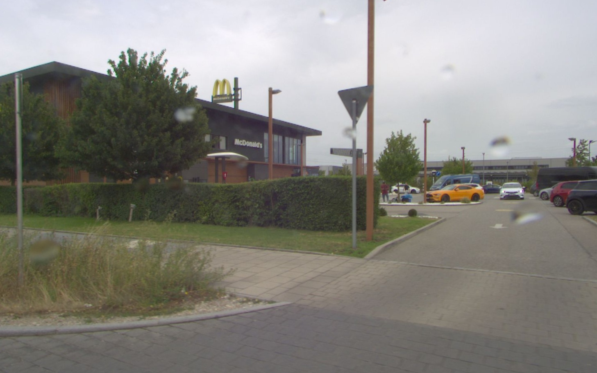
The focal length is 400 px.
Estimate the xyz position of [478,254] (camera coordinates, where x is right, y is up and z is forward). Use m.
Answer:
(3.52, -1.29, 7.99)

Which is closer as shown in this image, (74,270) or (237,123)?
(74,270)

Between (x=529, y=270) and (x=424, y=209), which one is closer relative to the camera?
(x=529, y=270)

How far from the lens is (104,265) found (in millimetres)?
5727

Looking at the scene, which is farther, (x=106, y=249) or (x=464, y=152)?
(x=464, y=152)

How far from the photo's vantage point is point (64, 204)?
17931mm

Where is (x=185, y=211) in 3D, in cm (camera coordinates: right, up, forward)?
(-409, -85, 1431)

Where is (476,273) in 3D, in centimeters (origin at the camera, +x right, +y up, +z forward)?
(281, -132, 644)

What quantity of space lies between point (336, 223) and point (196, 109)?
8799mm

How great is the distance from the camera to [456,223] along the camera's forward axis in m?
14.2

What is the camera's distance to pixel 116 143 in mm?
13335

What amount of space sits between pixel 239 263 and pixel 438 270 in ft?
11.3

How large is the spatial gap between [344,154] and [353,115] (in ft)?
39.1

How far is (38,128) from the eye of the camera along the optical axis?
20.4m

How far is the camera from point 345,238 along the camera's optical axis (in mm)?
10259

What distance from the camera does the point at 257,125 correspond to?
49.7 meters

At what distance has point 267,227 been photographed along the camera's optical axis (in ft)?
41.2

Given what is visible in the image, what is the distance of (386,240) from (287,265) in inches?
135

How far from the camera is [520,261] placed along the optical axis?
734 cm

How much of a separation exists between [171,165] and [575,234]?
12.9 metres

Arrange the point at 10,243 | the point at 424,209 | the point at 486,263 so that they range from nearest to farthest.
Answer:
the point at 10,243
the point at 486,263
the point at 424,209

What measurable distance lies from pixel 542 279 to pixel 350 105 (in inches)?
182

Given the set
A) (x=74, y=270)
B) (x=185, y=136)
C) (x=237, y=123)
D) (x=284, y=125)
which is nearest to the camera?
(x=74, y=270)
